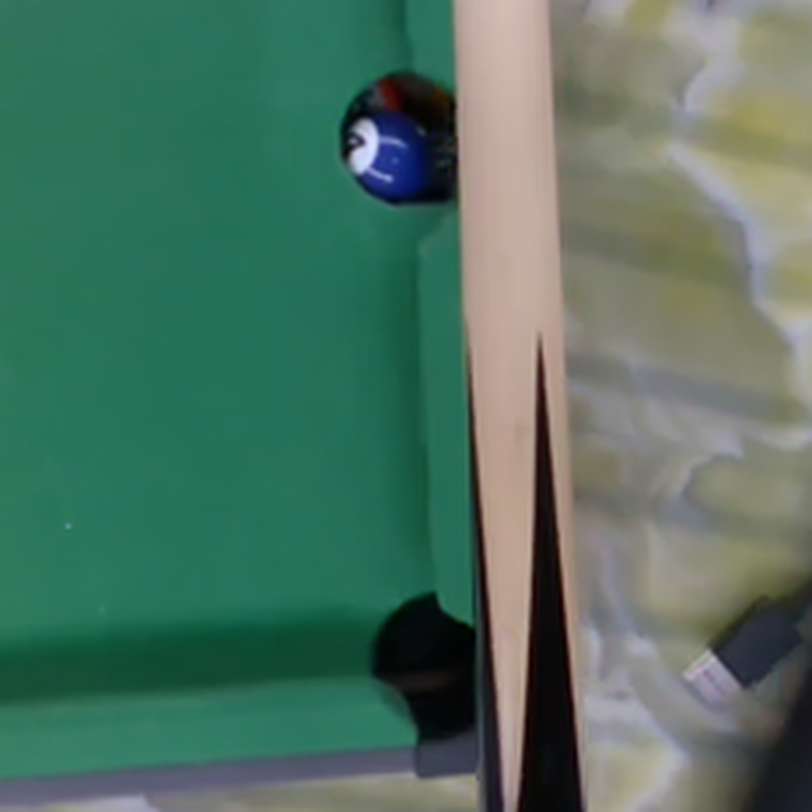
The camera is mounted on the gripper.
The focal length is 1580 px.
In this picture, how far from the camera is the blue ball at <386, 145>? 42 cm.
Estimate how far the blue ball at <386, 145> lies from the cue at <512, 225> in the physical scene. 27 cm.
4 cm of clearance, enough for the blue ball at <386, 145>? Yep.
